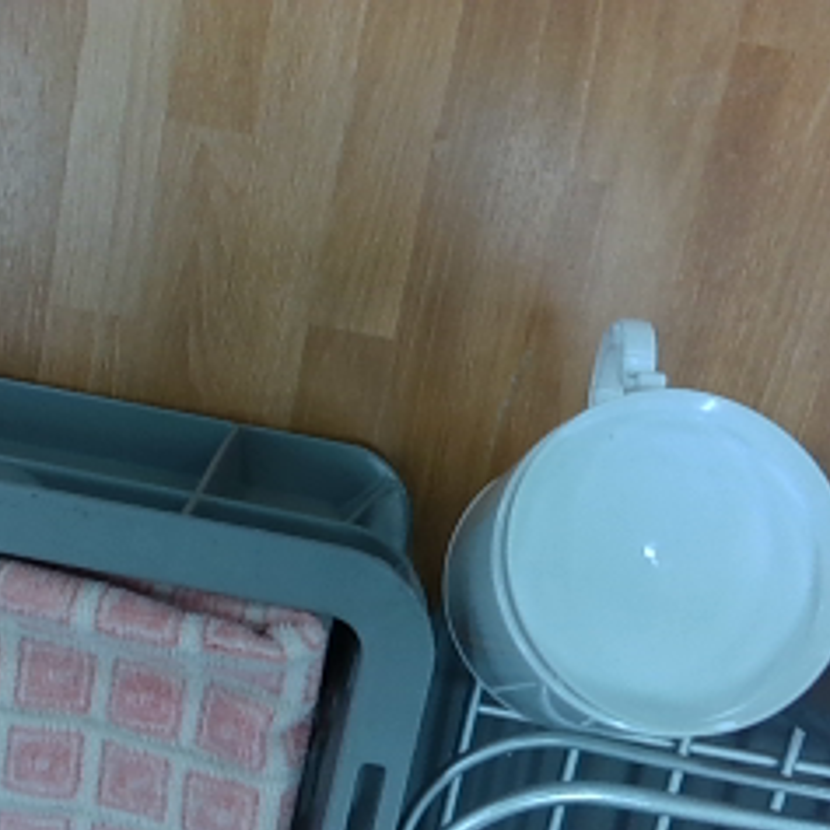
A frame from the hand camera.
If the pale rounded white cup were knocked straight sideways toward the closer of the photo's left and right edges, which edge would it head for, right or left?
=> right
Which side edge, left or right, could the pale rounded white cup reach only after the longer sideways trip?
=> left
